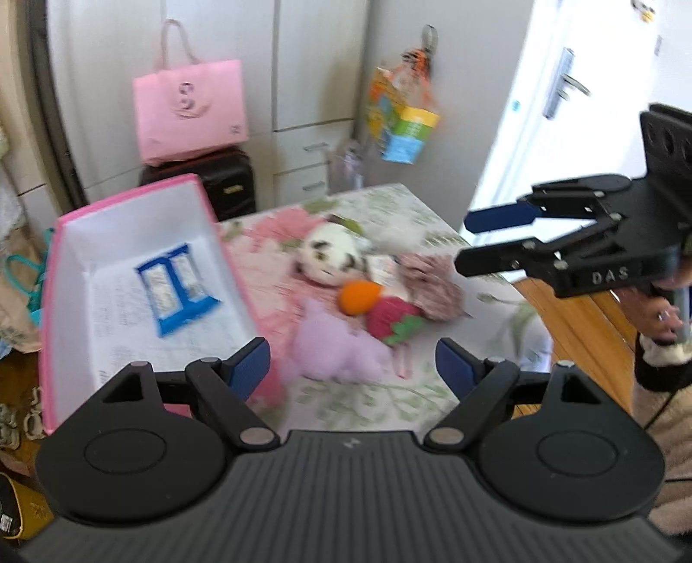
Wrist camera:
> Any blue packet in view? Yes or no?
yes
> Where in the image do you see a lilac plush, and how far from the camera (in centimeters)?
(333, 347), 31.8 cm
